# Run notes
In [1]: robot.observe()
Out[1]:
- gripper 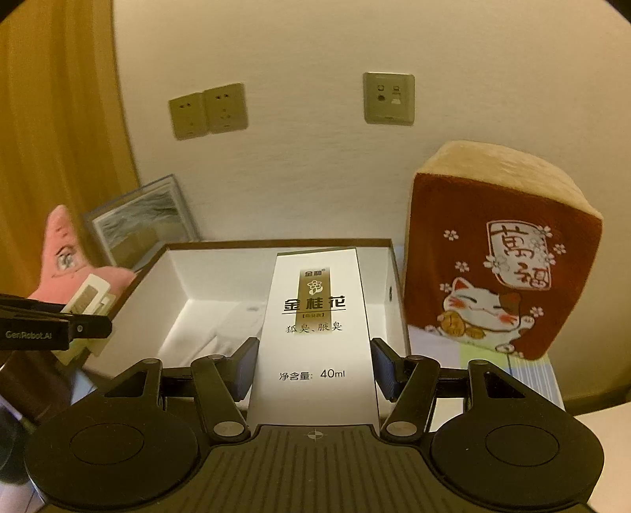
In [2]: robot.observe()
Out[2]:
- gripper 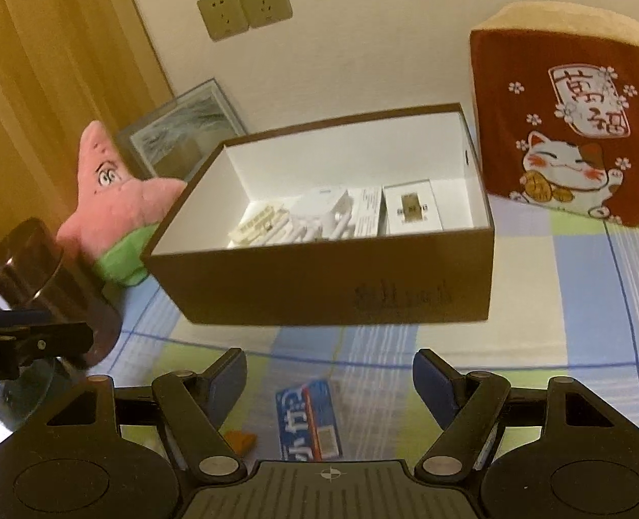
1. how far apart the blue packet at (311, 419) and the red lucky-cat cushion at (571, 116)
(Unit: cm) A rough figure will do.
Around 39 centimetres, point to point.
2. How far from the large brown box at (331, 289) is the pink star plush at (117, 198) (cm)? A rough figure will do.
Just about 34 centimetres.
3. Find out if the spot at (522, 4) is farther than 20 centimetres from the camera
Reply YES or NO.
YES
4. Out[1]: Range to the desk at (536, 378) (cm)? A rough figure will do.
I'd say 29 centimetres.
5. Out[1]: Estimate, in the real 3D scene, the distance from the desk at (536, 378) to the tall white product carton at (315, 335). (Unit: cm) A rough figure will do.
35 centimetres
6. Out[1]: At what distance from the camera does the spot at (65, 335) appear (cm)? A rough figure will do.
I'd estimate 14 centimetres.
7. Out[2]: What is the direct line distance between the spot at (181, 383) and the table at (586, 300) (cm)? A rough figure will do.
Straight line: 38 centimetres.
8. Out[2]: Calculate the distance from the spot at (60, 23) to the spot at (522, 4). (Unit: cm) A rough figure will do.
Close to 70 centimetres.
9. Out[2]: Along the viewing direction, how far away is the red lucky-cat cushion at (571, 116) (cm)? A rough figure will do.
Close to 32 centimetres.
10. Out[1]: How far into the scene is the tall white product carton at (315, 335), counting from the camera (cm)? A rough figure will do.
I'd estimate 13 centimetres.
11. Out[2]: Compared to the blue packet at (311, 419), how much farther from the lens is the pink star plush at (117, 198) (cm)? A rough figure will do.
That's about 19 centimetres.
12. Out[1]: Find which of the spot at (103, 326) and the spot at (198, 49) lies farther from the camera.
The farther one is the spot at (198, 49).
